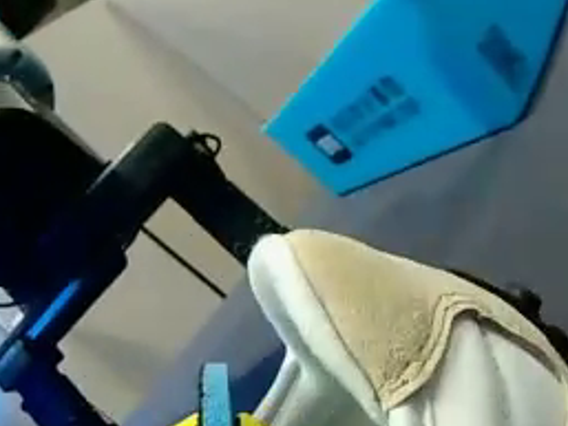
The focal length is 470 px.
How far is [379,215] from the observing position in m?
0.47

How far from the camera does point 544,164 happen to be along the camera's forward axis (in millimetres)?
258

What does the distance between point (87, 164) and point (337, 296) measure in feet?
0.39

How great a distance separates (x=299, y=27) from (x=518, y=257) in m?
1.84

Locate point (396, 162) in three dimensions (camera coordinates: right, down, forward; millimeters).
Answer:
(122, -55, 489)

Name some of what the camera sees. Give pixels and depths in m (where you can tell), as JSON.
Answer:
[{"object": "shoe", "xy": [458, 413], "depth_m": 0.076}, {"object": "insole", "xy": [213, 422]}]

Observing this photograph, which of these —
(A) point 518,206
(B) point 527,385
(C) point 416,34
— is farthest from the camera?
(C) point 416,34

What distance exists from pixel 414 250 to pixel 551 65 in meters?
0.20

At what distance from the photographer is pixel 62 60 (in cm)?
160.7

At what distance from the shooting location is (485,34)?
0.33 m

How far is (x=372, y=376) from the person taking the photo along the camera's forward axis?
0.08 meters

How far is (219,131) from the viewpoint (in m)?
1.82

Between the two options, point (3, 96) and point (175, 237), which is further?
point (175, 237)

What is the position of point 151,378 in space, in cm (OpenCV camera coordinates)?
(-48.5, 61.6, 160.2)

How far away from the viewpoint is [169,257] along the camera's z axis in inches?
60.50

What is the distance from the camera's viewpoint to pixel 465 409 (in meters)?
0.08

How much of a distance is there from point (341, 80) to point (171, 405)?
0.46 meters
